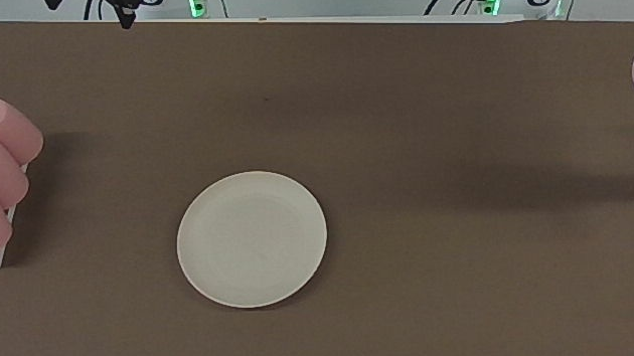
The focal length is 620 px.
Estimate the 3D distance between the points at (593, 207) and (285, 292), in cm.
51.2
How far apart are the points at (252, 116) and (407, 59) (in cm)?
32.2
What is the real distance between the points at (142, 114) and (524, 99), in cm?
69.6
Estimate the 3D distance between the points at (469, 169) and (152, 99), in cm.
58.1
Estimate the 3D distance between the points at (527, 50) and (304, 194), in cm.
54.3
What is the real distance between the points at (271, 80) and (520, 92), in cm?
46.6
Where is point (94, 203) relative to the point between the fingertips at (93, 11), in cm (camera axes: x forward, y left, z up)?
28.9, 11.7, -25.0
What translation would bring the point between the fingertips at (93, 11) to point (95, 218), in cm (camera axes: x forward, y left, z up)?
27.3, 10.9, -27.2
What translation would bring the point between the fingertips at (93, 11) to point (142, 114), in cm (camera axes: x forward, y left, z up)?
39.7, 7.5, -10.0
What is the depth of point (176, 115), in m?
1.10
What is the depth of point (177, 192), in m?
1.01
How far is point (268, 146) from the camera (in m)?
1.07
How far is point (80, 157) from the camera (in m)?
1.05
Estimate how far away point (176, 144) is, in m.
1.07
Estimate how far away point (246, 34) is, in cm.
122.5
